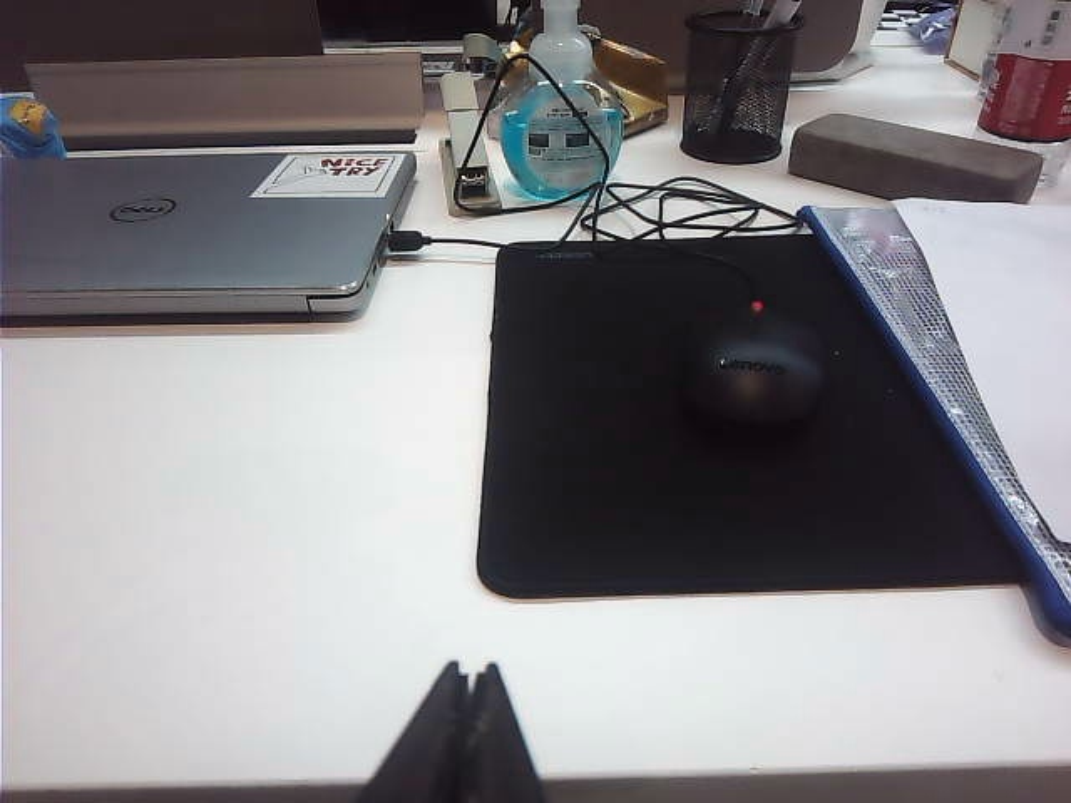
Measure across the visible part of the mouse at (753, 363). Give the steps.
True size ≈ 5.8 cm
Opposite edges: (685, 363), (824, 363)
Size in pixels = 824 − 685 = 139 px
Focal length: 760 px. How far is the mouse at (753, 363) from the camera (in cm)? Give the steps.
Distance = focal length × true size / size in pixels = 760 × 5.8 / 139 = 31.7 cm
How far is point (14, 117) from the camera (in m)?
0.597
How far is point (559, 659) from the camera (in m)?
0.241
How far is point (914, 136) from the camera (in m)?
0.548
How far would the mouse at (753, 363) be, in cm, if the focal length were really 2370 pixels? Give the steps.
Distance = focal length × true size / size in pixels = 2370 × 5.8 / 139 = 98.9 cm
